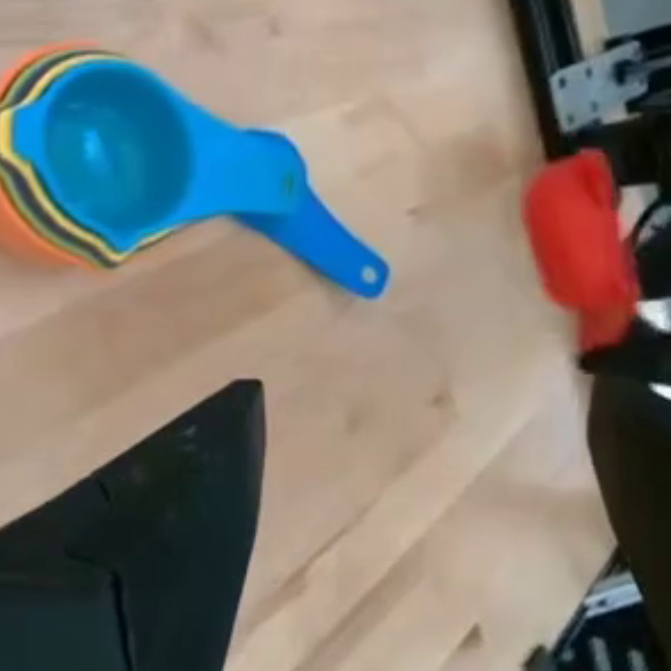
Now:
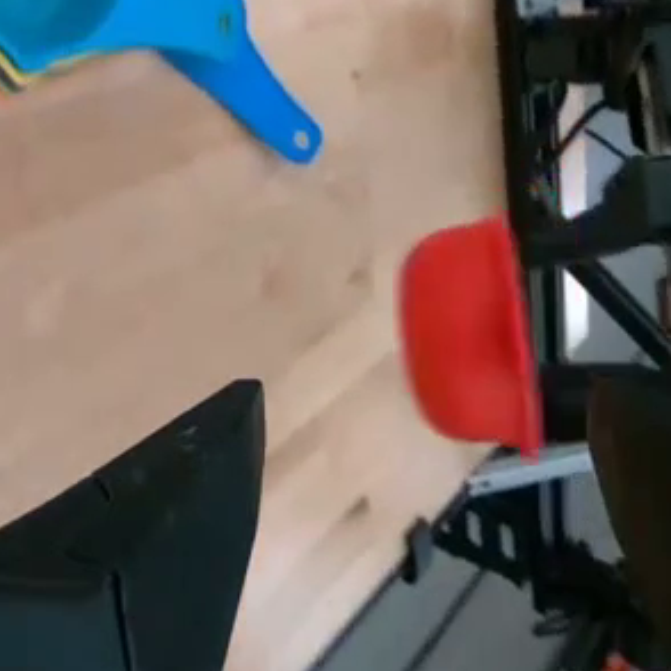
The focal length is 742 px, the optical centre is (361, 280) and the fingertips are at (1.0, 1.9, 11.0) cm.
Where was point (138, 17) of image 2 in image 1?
[212, 188]
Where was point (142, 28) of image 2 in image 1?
[217, 198]
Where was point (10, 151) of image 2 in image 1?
[110, 319]
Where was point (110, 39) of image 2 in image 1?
[190, 212]
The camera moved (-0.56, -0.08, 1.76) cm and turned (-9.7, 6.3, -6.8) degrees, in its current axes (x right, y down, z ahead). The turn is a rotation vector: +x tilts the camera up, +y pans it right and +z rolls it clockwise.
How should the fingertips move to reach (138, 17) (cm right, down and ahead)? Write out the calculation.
Same point in image 1: (212, 188)
Lens distortion: small, but there's too little parallax to triangulate reliably
Depth by eye ≈ 26.8 cm
Right of the camera = (x - centre x) · depth / focal length = (138 - 361) · 26.8 / 742 = -8.1 cm
Down from the camera = (y - centre y) · depth / focal length = (17 - 280) · 26.8 / 742 = -9.5 cm
From the fingertips = (right, down, depth) - fingertips = (-8.1, -9.5, 26.8) - (1.0, 1.9, 11.0) = (-9.1, -11.4, 15.8) cm
Would closing now pinch that exact spot? no
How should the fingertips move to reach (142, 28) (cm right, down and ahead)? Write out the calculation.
Same point in image 1: (217, 198)
Lens distortion: small, but there's too little parallax to triangulate reliably
Depth by eye ≈ 27.2 cm
Right of the camera = (x - centre x) · depth / focal length = (142 - 361) · 27.2 / 742 = -8.0 cm
Down from the camera = (y - centre y) · depth / focal length = (28 - 280) · 27.2 / 742 = -9.2 cm
From the fingertips = (right, down, depth) - fingertips = (-8.0, -9.2, 27.2) - (1.0, 1.9, 11.0) = (-9.0, -11.1, 16.2) cm
Would closing now pinch that exact spot? no
